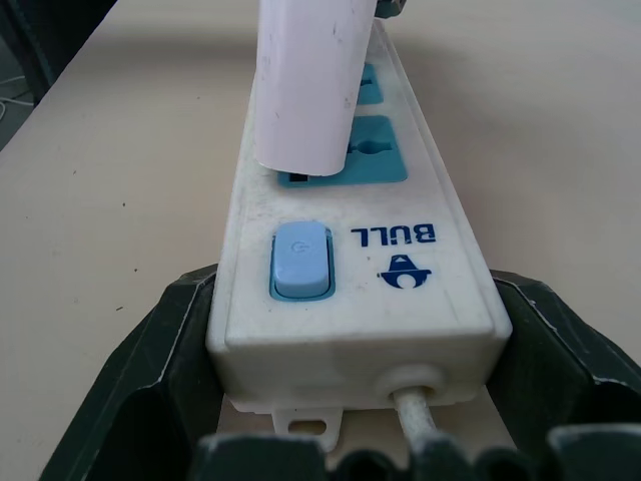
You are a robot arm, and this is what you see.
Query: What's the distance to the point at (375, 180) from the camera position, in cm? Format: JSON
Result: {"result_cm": 9.5}
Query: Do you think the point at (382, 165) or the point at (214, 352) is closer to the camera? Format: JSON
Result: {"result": "point at (214, 352)"}
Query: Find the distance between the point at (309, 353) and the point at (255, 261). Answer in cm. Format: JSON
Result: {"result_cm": 2.2}
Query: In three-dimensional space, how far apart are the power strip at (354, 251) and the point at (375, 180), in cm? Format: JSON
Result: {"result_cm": 2.3}
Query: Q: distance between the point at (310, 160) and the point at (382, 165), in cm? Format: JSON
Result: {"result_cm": 2.1}
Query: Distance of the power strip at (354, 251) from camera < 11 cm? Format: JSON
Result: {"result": true}
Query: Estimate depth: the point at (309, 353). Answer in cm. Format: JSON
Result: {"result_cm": 7.0}
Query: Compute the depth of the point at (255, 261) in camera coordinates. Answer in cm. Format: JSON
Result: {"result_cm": 8.1}
